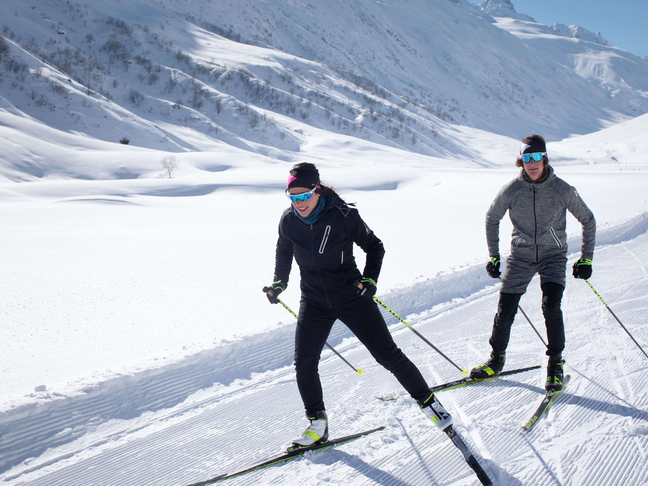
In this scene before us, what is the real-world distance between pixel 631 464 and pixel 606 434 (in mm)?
355

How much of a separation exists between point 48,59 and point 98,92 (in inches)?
368

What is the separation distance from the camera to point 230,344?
502 cm

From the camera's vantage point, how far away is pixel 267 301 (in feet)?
21.8

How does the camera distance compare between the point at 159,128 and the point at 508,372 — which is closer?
the point at 508,372

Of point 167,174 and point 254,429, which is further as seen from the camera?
point 167,174

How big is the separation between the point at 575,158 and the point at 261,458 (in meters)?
72.5

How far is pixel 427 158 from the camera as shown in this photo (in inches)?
1988

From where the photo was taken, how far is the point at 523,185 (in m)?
4.55

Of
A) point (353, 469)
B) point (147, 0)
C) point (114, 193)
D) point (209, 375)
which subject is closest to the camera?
point (353, 469)

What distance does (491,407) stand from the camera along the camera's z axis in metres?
4.30

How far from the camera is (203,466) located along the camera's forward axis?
341cm

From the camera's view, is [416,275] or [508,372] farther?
[416,275]

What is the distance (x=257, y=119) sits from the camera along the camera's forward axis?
50624 mm

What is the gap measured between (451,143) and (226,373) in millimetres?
67749

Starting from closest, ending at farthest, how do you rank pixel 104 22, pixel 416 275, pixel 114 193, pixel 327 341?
pixel 327 341
pixel 416 275
pixel 114 193
pixel 104 22

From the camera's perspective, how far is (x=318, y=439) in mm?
3634

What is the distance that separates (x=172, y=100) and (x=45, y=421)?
50789 mm

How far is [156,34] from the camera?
63614 millimetres

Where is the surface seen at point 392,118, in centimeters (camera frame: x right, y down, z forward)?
(780, -1463, 6654)

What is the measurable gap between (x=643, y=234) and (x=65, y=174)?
22829 millimetres

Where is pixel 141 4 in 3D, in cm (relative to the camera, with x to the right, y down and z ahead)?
(-2442, -3178, 7270)

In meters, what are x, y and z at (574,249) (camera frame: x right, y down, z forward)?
(4.33, 0.11, 10.28)
